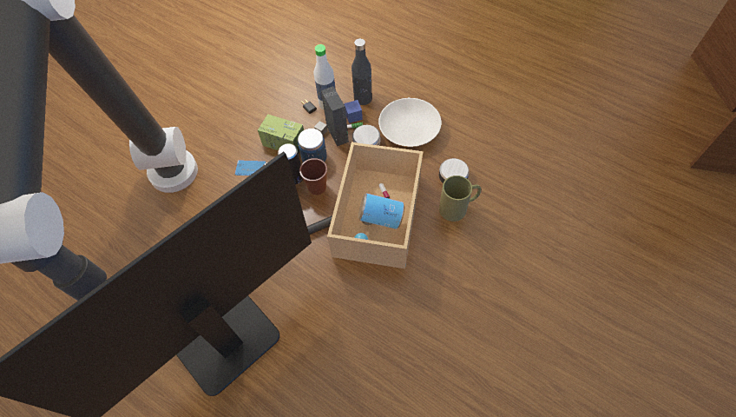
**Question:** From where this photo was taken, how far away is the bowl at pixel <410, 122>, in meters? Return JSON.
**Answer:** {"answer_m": 1.60}

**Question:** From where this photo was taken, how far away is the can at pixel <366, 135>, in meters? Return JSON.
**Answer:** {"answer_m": 1.54}

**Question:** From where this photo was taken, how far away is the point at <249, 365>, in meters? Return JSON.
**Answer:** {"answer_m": 1.23}

